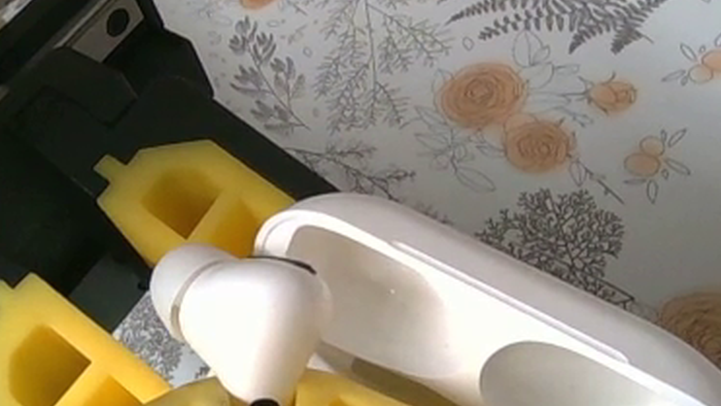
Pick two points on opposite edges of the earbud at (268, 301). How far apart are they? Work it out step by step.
Physical size ~ 1.6 cm
Opposite edges: (202, 359), (308, 266)
Size in pixels = sqrt((308 - 202)**2 + (359 - 266)**2) = 141 px
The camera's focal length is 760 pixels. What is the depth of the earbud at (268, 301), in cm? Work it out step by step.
Depth = focal length * physical size / size in pixels = 760 * 1.6 / 141 = 8.6 cm
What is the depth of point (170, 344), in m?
0.34
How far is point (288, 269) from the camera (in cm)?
8.5
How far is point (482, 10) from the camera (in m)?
0.39
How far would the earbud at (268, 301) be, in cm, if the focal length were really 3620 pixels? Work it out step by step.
Depth = focal length * physical size / size in pixels = 3620 * 1.6 / 141 = 41.1 cm
